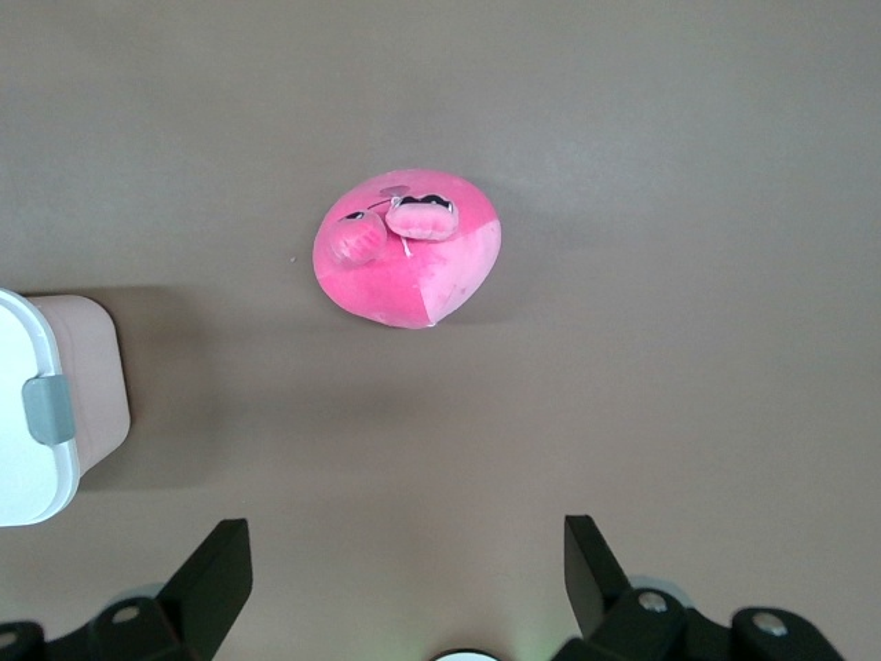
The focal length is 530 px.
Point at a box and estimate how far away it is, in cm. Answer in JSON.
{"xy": [41, 400], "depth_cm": 49.0}
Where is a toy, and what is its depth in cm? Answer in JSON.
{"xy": [409, 248], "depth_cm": 45.2}
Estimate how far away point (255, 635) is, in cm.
70.8
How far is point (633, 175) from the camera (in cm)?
57.6
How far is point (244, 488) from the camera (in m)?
0.67
